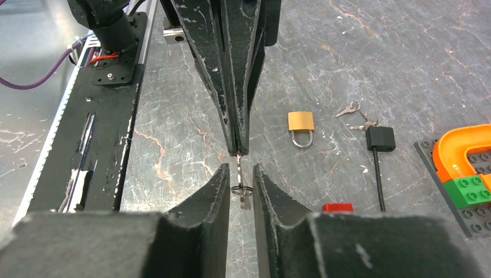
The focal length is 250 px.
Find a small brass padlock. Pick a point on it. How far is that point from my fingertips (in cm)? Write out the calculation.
Where the fingertips would meet: at (241, 168), depth ~ 15.0 cm
Small brass padlock: at (300, 118), depth ~ 36.7 cm
Ahead = object depth - fingertip depth = 36.7 - 15.0 = 21.7 cm
Right of the fingertips ~ 8.4 cm
Down from the fingertips ~ -4.8 cm
Distance = sqrt(ahead**2 + right**2 + down**2) = sqrt(21.7**2 + 8.4**2 + (-4.8)**2) = 23.8 cm
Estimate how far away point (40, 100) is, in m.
0.420
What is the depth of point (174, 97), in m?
0.414
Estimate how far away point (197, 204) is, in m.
0.086
